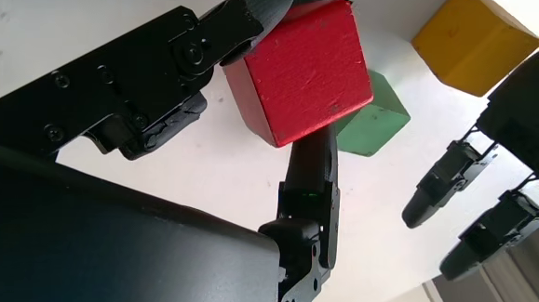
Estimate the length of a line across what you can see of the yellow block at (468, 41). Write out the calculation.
Actual size ≈ 5.9 cm
Edges: (436, 13), (506, 74)
Apparent size = √((506 − 436)² + (74 − 13)²) = 93 px
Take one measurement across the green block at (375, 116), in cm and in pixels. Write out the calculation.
Actual size ≈ 5.2 cm
Edges: (352, 153), (392, 90)
Apparent size = √((392 − 352)² + (153 − 90)²) = 75 px
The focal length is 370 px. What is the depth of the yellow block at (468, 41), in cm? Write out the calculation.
Depth = focal length × actual size / apparent size = 370 × 5.9 / 93 = 23.5 cm
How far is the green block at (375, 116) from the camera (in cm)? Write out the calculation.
Depth = focal length × actual size / apparent size = 370 × 5.2 / 75 = 25.7 cm
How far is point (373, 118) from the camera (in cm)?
24.2
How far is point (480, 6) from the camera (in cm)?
21.4
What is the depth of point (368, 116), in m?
0.240
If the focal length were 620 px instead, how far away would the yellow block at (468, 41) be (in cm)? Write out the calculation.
Depth = focal length × actual size / apparent size = 620 × 5.9 / 93 = 39.3 cm
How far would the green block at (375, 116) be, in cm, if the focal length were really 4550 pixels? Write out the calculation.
Depth = focal length × actual size / apparent size = 4550 × 5.2 / 75 = 315.5 cm
